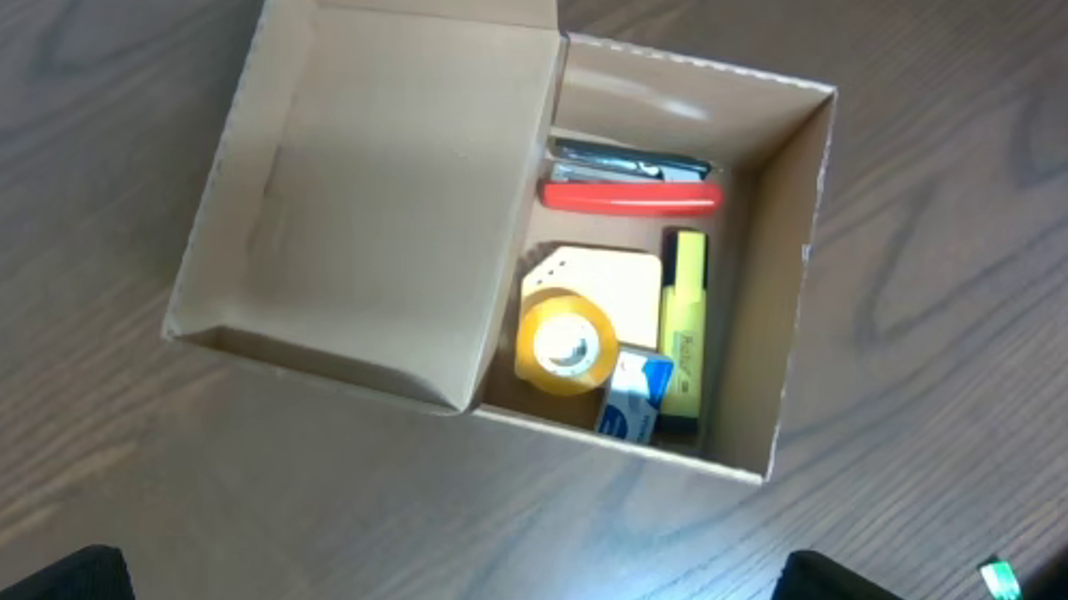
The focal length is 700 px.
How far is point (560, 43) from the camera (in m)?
0.339
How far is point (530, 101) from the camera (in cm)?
33.5
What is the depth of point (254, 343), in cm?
33.0
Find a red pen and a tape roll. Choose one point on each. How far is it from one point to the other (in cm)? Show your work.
Red pen: at (580, 198), depth: about 41.2 cm
Tape roll: at (565, 335), depth: about 39.5 cm
Difference across the image: about 8.2 cm
Depth difference = 41.2 - 39.5 = 1.7 cm
Straight-line distance = sqrt(difference across the image^2 + depth difference^2) = sqrt(8.2^2 + 1.7^2) = 8.4 cm
